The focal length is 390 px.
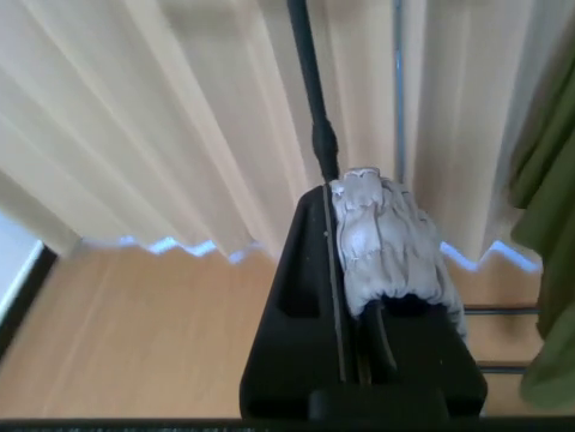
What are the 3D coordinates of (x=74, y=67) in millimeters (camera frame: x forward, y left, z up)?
(823, 440, 307)

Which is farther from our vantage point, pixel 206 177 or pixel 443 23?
pixel 206 177

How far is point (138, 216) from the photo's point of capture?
134.8cm

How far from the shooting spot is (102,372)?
4.425 ft

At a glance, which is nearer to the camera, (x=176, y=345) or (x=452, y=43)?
(x=452, y=43)

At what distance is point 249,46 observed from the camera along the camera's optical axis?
0.691 metres

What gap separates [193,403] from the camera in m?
1.211

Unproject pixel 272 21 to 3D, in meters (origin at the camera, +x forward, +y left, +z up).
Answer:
(0.641, 0.025, 0.321)

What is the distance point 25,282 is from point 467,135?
160.7 cm

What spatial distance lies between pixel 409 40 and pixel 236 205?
70.1cm

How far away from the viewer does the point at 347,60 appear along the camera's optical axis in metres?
0.672

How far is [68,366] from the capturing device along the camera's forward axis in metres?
1.393

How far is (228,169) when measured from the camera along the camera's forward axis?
3.292 feet

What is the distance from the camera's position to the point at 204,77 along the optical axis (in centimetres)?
77.7

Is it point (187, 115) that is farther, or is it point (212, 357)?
point (212, 357)

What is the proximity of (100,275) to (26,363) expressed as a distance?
0.382 metres

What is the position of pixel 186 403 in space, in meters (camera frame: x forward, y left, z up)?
(1.217, 0.315, -0.585)

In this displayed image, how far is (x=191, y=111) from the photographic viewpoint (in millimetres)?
863

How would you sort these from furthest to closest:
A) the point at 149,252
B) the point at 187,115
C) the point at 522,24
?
the point at 149,252 → the point at 187,115 → the point at 522,24

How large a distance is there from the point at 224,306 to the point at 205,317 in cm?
7.5

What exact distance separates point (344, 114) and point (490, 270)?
71.9cm

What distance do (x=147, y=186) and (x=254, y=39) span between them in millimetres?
646

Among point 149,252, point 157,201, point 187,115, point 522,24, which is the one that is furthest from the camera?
point 149,252
